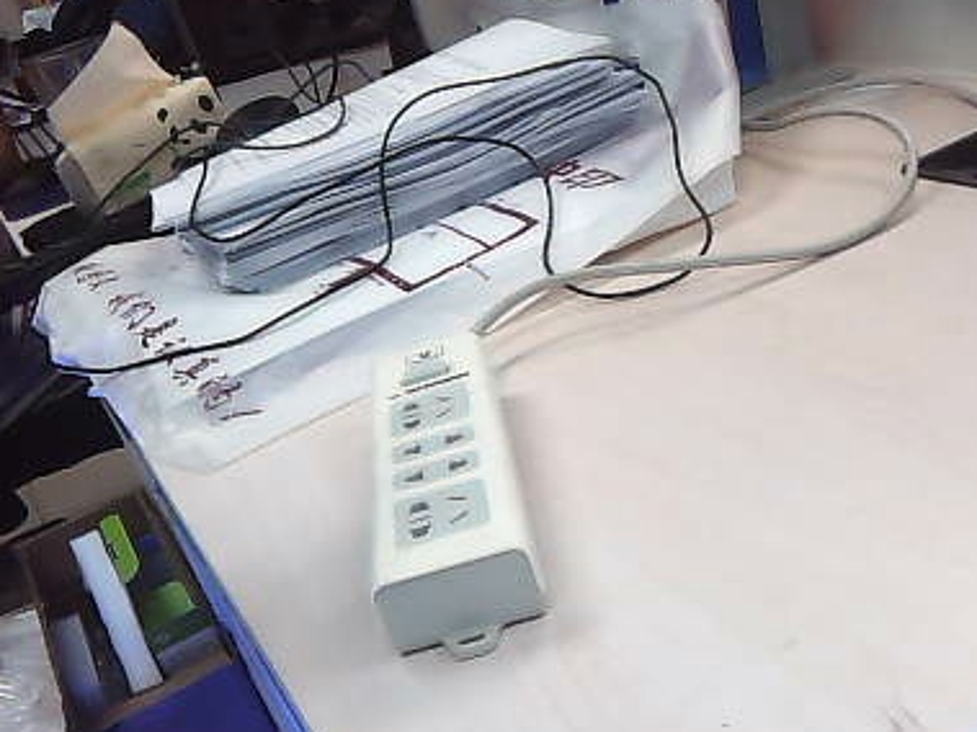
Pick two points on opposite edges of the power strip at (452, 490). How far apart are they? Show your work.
Actual span ≈ 5.4 cm
Edge pixels: (374, 510), (517, 474)
Apparent span = √((517 - 374)² + (510 - 474)²) = 147 px
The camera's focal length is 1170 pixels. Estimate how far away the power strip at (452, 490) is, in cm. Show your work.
Distance = focal length · actual span / apparent span = 1170 · 5.4 / 147 = 43.0 cm
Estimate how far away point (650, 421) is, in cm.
51.1
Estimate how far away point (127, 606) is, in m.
1.229
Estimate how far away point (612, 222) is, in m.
0.677
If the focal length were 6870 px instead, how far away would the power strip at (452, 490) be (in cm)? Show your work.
Distance = focal length · actual span / apparent span = 6870 · 5.4 / 147 = 252.4 cm
